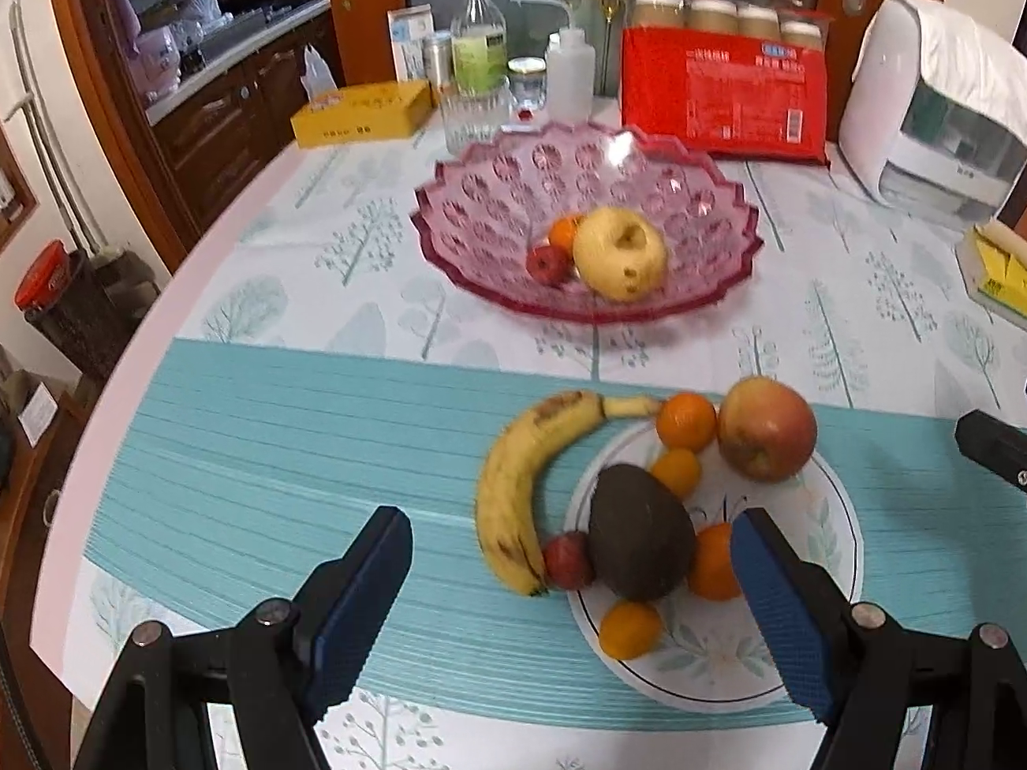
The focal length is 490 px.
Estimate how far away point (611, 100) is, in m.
0.627
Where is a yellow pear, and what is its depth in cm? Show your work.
Pixel: (620, 251)
Edge pixels: (573, 263), (665, 244)
Size in the image = sqrt((665 - 573)^2 + (263 - 244)^2) = 94 px
Physical size ≈ 6.9 cm
Distance = focal length * physical size / size in the image = 490 * 6.9 / 94 = 36.0 cm
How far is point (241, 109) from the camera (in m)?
1.115
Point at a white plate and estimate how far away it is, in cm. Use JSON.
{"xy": [741, 657], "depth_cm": 24.1}
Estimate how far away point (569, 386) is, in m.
0.343
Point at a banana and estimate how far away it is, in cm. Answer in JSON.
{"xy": [517, 484], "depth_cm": 27.0}
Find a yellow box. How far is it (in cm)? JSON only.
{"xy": [364, 113], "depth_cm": 51.9}
